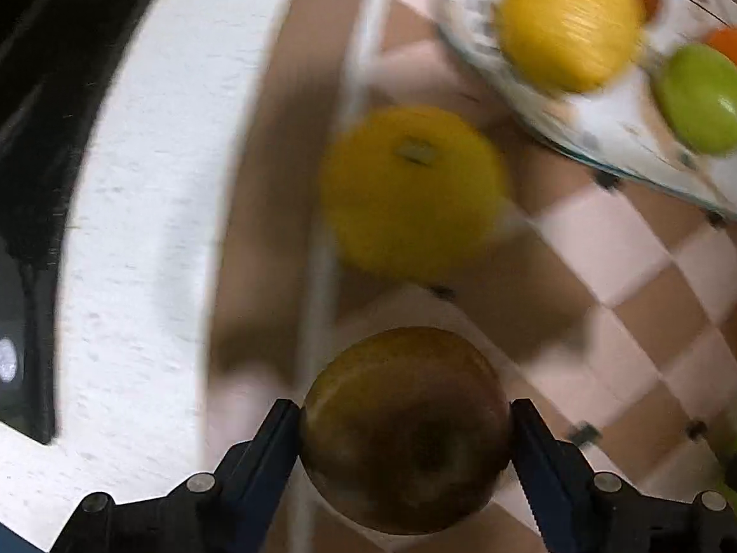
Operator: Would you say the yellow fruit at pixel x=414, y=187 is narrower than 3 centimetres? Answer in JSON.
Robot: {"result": false}
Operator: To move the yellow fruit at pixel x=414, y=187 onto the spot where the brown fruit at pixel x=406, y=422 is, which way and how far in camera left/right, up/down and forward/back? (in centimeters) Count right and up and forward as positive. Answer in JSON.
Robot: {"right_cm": -0.2, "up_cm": -5.8, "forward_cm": -0.7}
